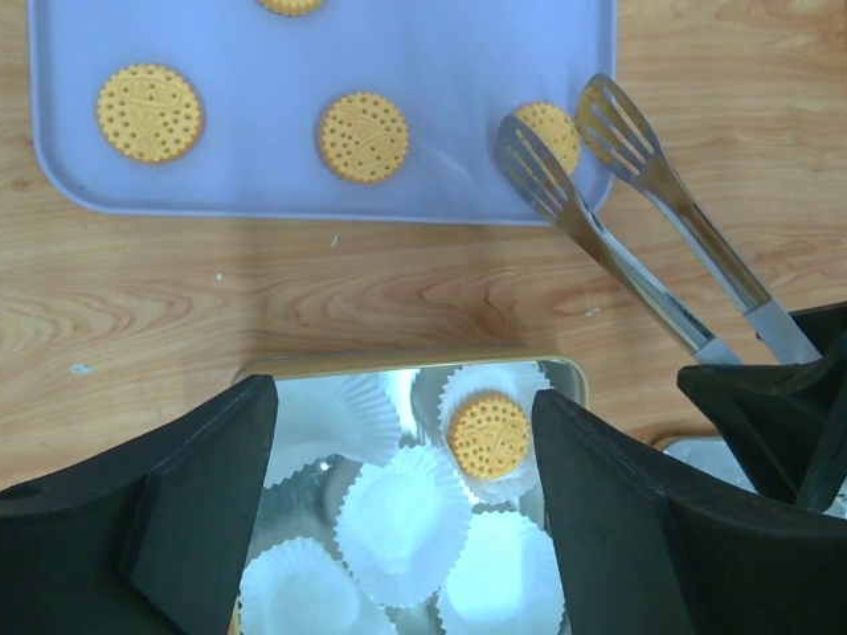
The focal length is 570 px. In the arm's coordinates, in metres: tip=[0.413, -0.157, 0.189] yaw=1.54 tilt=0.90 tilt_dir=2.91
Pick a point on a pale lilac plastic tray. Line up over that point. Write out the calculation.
Pale lilac plastic tray: at (466, 58)
Where the gripper would land: (338, 360)
Gap right in the image ≈ 0.073 m
Gap up in the image ≈ 0.170 m
Image right, in the arm's axes = (cos(yaw), sin(yaw)) = (cos(1.54), sin(1.54)) = (0.031, 1.000)
Image up, in the arm's axes = (-sin(yaw), cos(yaw)) = (-1.000, 0.031)
Move = gap right × image right + gap up × image up = 0.073 × (0.031, 1.000) + 0.170 × (-1.000, 0.031) = (-0.168, 0.078) m
Goal = tip + move = (0.413, -0.157) + (-0.168, 0.078) = (0.245, -0.079) m
Length of the move = √((-0.168)² + 0.078²) = 0.185 m
Lined up before the move (within 0.02 m)? 0.185 ≥ 0.02, so no
